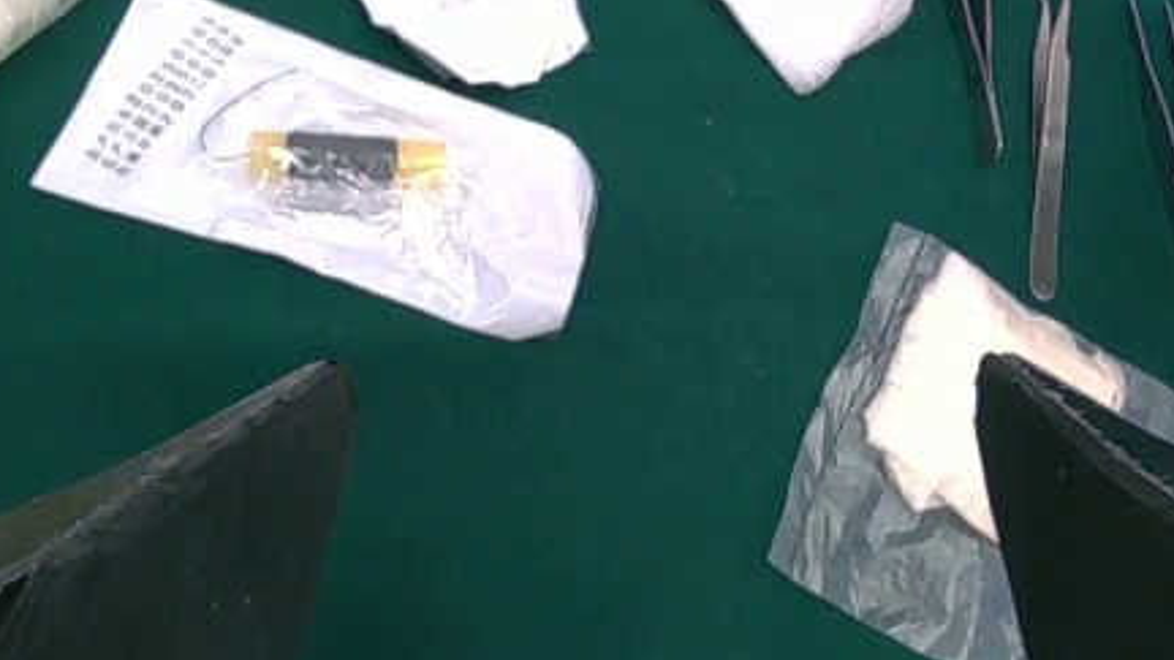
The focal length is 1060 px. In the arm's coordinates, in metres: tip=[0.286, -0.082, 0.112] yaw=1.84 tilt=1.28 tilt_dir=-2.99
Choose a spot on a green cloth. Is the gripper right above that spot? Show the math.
Green cloth: at (558, 645)
Spot straight below the gripper: (512, 480)
Gap right in the image ≈ 0.013 m
Gap up in the image ≈ -0.034 m
Image right, in the arm's axes = (cos(yaw), sin(yaw)) = (cos(1.84), sin(1.84)) = (-0.266, 0.964)
Image up, in the arm's axes = (-sin(yaw), cos(yaw)) = (-0.964, -0.266)
Move = gap right × image right + gap up × image up = 0.013 × (-0.266, 0.964) + (-0.034) × (-0.964, -0.266) = (0.029, 0.022) m
Goal = tip + move = (0.286, -0.082) + (0.029, 0.022) = (0.315, -0.060) m
Distance to move = √(0.029² + 0.022²) = 0.036 m
Lined up (within 0.02 m)? 0.036 ≥ 0.02, so no
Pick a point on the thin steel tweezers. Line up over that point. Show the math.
Thin steel tweezers: at (1053, 66)
Spot straight below the gripper: (512, 480)
Gap right in the image ≈ 0.164 m
Gap up in the image ≈ 0.140 m
Image right, in the arm's axes = (cos(yaw), sin(yaw)) = (cos(1.84), sin(1.84)) = (-0.266, 0.964)
Image up, in the arm's axes = (-sin(yaw), cos(yaw)) = (-0.964, -0.266)
Move = gap right × image right + gap up × image up = 0.164 × (-0.266, 0.964) + 0.140 × (-0.964, -0.266) = (-0.179, 0.121) m
Goal = tip + move = (0.286, -0.082) + (-0.179, 0.121) = (0.107, 0.039) m
Distance to move = √((-0.179)² + 0.121²) = 0.216 m
Lined up before the move (within 0.02 m)? 0.216 ≥ 0.02, so no
